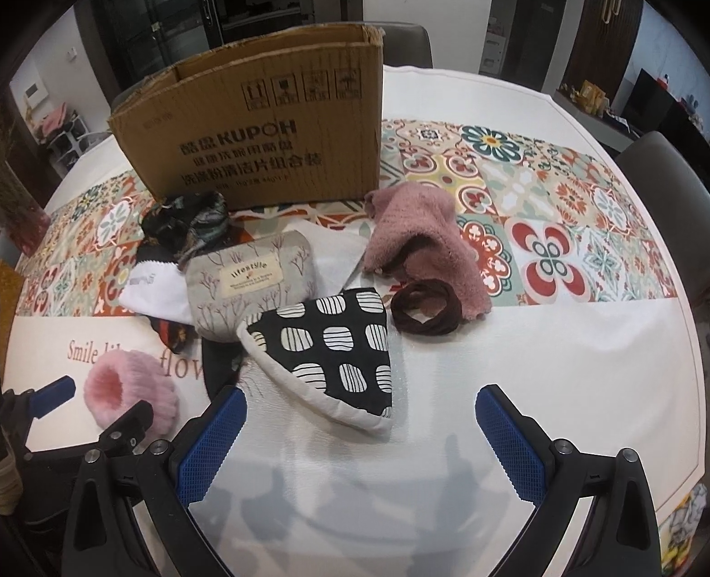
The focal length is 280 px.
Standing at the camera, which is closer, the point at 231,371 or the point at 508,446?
the point at 508,446

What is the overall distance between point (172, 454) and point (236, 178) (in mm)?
227

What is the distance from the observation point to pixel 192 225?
0.672 ft

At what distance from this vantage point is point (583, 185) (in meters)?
0.289

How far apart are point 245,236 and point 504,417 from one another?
25.1 centimetres

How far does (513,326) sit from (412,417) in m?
0.109

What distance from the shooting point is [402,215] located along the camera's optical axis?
7.45 inches

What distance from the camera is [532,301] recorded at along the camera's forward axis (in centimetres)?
20.7

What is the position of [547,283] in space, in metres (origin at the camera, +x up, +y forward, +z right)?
(0.008, 0.214, 0.177)

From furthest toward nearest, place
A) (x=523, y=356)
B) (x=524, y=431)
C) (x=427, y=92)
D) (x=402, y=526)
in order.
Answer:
(x=427, y=92) → (x=523, y=356) → (x=402, y=526) → (x=524, y=431)

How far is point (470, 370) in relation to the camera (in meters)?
0.184

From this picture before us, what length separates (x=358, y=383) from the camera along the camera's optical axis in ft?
0.453

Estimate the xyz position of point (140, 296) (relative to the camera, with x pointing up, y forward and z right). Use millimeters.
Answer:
(-3, 193, -189)

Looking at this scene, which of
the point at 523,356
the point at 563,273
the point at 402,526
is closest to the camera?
the point at 402,526

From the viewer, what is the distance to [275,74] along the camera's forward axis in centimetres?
14.1

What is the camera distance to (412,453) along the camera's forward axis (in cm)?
16.0

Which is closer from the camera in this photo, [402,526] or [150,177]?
[402,526]

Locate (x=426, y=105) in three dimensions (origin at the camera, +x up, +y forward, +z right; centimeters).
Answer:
(29.9, 37.3, 11.4)

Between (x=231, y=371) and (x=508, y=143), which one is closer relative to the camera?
(x=231, y=371)

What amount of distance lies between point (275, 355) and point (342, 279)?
0.095 m

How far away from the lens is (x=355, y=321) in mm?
164

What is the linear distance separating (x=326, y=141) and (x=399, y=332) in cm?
15.7

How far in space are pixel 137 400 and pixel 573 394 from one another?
0.333 metres
